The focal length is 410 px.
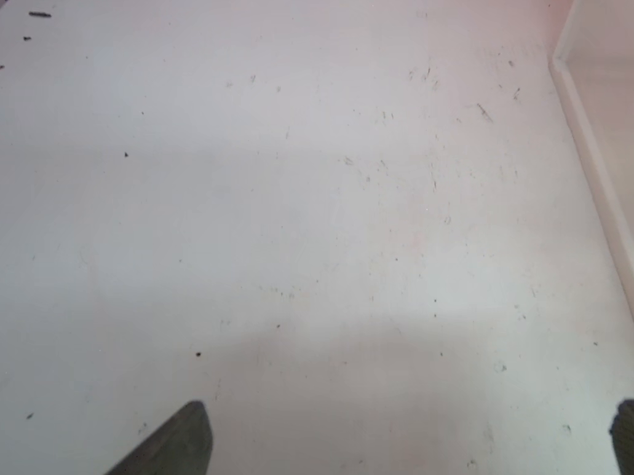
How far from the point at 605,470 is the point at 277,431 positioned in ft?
0.37

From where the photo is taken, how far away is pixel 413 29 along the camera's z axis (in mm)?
270

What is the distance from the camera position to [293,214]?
19.9cm

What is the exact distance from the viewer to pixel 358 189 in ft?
0.66

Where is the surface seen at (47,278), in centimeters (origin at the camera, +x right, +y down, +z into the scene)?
(-10.3, 1.3, 19.7)

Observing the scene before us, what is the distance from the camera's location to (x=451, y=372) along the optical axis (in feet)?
0.50

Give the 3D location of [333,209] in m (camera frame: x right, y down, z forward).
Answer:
(0.010, -0.013, 0.198)

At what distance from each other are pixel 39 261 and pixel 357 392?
141 millimetres

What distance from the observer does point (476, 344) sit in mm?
157

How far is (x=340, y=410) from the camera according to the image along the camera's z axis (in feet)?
0.50

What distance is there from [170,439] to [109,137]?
0.18 meters

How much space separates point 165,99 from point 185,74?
0.02 metres

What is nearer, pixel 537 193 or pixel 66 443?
pixel 66 443

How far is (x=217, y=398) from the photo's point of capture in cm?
16.2

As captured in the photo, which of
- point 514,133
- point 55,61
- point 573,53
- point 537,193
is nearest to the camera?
point 537,193

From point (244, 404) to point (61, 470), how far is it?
0.180ft

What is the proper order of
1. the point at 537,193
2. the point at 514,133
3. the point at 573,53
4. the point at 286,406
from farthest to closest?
the point at 573,53 → the point at 514,133 → the point at 537,193 → the point at 286,406

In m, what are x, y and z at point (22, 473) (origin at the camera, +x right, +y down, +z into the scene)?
(-0.087, 0.067, 0.160)

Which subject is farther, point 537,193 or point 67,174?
point 67,174

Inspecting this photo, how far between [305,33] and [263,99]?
67mm

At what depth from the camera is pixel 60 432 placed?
16.4 cm

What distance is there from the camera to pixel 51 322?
186 millimetres

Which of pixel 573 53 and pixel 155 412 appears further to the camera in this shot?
pixel 573 53
